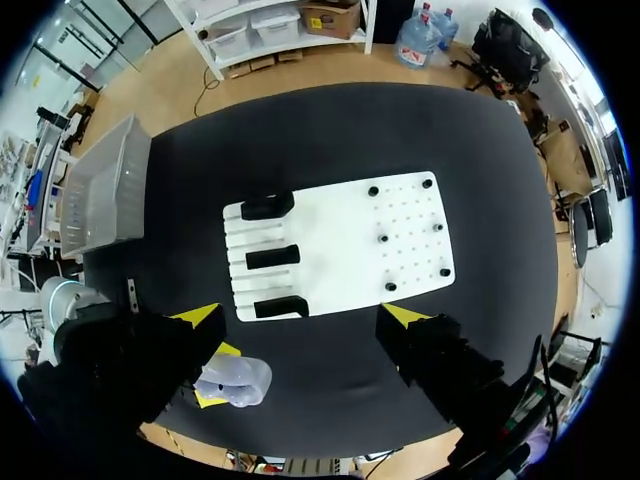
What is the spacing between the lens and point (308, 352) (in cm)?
24.8

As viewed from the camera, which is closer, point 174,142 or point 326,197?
point 326,197

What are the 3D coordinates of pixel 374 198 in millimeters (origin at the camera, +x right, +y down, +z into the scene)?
(84, -43, 255)

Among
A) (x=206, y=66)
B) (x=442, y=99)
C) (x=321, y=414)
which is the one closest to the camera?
(x=321, y=414)

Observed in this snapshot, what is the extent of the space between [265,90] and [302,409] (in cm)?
153.0

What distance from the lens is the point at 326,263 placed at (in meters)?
0.252

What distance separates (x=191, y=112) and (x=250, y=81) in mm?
480

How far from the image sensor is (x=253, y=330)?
25.7 cm

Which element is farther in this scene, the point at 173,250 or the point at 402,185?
the point at 173,250

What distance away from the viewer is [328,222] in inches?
10.11

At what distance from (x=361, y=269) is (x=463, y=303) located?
0.171 meters

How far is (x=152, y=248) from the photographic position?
287 mm

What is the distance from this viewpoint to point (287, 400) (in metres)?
0.242

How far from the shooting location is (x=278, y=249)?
0.243 metres

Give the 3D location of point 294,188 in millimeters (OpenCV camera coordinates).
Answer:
(-17, -58, 274)

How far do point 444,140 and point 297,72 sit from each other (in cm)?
132.6

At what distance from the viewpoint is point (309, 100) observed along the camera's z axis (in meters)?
0.287

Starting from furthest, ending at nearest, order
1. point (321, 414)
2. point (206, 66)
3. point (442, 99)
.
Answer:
point (206, 66) > point (442, 99) > point (321, 414)

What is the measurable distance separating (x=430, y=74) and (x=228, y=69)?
1.531m

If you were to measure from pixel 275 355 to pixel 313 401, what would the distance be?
9.8cm

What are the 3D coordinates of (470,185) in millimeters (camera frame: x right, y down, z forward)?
(249, -73, 248)

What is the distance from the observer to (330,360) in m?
0.244

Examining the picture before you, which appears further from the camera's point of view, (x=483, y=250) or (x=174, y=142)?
(x=174, y=142)
